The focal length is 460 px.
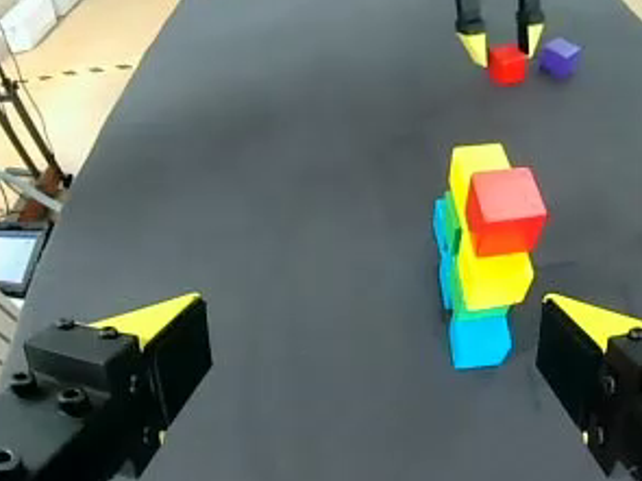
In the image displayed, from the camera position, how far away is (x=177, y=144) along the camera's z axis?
42.4 cm

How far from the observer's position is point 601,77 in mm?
406

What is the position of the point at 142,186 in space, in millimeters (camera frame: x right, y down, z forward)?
(-163, -43, 396)

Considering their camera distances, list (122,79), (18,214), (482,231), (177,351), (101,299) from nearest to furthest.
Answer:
(177,351), (482,231), (101,299), (18,214), (122,79)

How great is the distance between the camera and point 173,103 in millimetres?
465

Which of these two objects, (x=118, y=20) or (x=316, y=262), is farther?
(x=118, y=20)

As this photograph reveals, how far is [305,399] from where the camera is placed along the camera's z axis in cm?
27.2

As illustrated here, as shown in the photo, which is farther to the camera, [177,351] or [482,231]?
[482,231]

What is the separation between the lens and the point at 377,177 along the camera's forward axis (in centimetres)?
36.9

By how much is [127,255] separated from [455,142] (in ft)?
0.96

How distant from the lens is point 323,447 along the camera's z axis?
0.830ft

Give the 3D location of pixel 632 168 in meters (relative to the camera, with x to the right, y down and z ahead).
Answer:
(0.268, -0.051, 0.331)

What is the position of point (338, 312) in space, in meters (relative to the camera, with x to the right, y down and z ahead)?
(0.011, 0.048, 0.304)

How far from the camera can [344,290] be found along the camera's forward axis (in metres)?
0.31

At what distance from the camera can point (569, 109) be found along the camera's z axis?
1.259ft

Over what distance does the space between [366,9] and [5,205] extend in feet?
5.07

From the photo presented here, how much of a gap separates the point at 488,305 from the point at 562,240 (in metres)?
0.13

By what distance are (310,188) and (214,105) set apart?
16.1 centimetres

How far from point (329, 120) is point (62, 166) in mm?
1632

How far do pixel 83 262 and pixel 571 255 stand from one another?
1.252ft

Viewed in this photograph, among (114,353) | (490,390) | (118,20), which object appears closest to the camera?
(114,353)

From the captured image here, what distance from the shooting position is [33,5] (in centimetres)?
227.7

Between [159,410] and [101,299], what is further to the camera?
[101,299]
